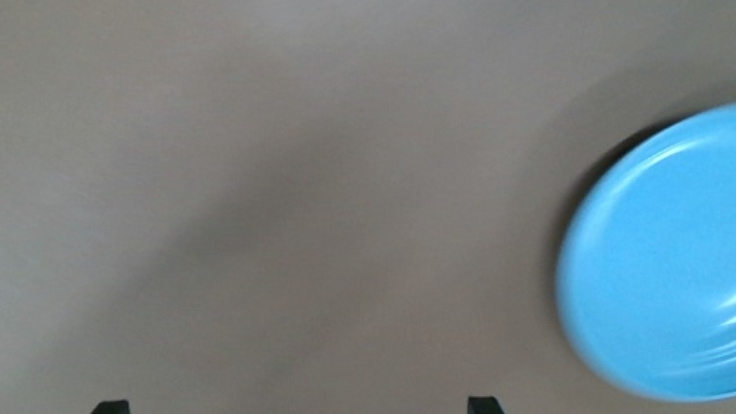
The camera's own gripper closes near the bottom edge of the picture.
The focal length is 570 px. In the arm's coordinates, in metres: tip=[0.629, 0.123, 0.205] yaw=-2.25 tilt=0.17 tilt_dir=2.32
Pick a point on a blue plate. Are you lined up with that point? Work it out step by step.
Blue plate: pixel (682, 268)
Spot straight below the gripper: (323, 201)
Error right in the picture ~ 0.236 m
Error up in the picture ~ -0.049 m
Picture right, in the arm's axes = (cos(yaw), sin(yaw)) = (cos(-2.25), sin(-2.25)) = (-0.628, -0.778)
Picture up, in the arm's axes = (-sin(yaw), cos(yaw)) = (0.778, -0.628)
Move = error right * picture right + error up * picture up = 0.236 * (-0.628, -0.778) + (-0.049) * (0.778, -0.628) = (-0.186, -0.153) m
Target = tip + move = (0.629, 0.123) + (-0.186, -0.153) = (0.443, -0.030) m
Distance to move = sqrt((-0.186)**2 + (-0.153)**2) = 0.241 m
Lined up (within 0.02 m)? 0.241 >= 0.02, so no
